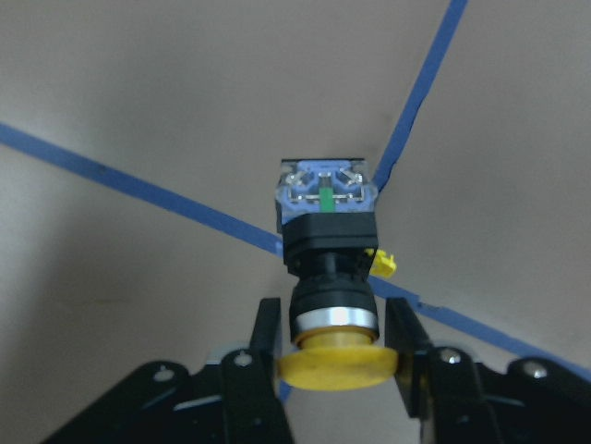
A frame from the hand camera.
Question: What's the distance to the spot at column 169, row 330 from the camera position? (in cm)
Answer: 23.3

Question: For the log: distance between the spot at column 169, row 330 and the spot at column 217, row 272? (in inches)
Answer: 1.6

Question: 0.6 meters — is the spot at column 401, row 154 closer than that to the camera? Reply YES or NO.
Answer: YES

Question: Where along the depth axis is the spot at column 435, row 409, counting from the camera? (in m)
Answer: 0.084

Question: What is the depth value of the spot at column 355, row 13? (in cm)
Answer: 23.6

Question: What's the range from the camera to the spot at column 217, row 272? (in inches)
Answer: 9.2

